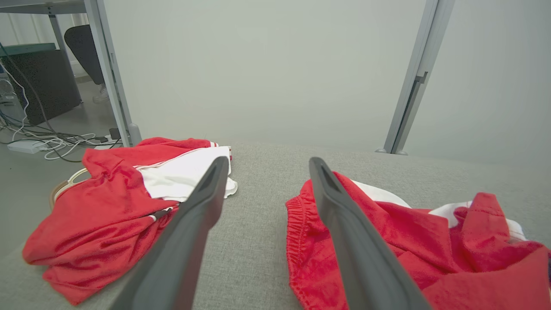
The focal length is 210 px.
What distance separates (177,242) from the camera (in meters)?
0.07

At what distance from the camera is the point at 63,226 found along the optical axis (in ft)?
0.62

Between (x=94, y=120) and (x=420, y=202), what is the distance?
1826 mm

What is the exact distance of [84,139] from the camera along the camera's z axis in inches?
45.83

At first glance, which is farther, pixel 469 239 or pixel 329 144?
pixel 329 144

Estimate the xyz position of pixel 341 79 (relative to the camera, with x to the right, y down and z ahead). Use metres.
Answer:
(0.201, -0.217, 0.647)

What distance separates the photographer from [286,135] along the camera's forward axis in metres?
0.76

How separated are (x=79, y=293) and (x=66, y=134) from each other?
1.50 metres

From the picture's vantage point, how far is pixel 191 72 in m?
0.70

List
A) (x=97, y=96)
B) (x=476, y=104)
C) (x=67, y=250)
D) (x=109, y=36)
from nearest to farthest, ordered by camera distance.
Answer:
(x=67, y=250)
(x=476, y=104)
(x=109, y=36)
(x=97, y=96)

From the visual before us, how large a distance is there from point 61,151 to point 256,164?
1288 mm

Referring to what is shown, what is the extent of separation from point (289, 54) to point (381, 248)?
2.154 feet

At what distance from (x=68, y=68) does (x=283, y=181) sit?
1.98 metres

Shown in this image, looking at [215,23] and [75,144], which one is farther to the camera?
[75,144]

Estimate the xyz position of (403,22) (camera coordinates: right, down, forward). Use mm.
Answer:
(347, -347, 556)

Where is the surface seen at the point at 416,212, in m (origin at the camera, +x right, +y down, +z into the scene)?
(0.138, 0.062, 0.205)

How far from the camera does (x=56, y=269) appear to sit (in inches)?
7.00

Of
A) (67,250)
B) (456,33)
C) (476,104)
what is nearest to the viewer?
(67,250)

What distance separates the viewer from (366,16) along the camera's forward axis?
22.16 inches

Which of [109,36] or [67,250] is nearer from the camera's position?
[67,250]

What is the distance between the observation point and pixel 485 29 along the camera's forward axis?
52.8cm

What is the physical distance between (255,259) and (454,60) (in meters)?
0.73

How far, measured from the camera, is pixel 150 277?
5.6 cm
